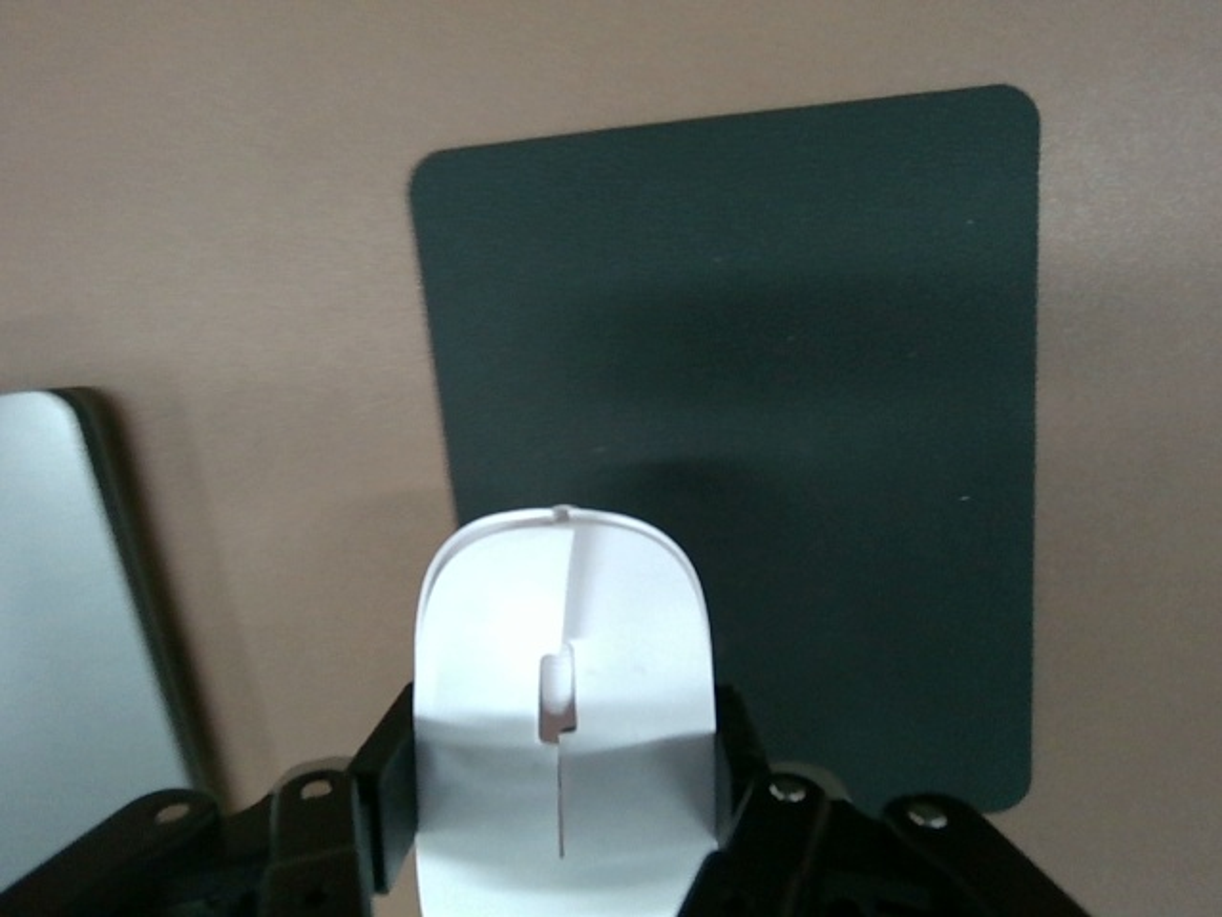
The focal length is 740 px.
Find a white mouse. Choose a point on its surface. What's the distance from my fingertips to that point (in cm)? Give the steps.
Where the fingertips would meet: at (570, 746), depth: about 16.4 cm
White mouse: at (566, 721), depth: about 12.8 cm
Forward = object depth - fingertip depth = 12.8 - 16.4 = -3.6 cm
Right of the fingertips: about 0.2 cm
Down from the fingertips: about -1.8 cm
Straight-line distance = sqrt(forward^2 + right^2 + down^2) = sqrt((-3.6)^2 + 0.2^2 + (-1.8)^2) = 4.0 cm
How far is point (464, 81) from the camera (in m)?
0.19
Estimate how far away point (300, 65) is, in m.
0.19
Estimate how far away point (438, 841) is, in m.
0.13
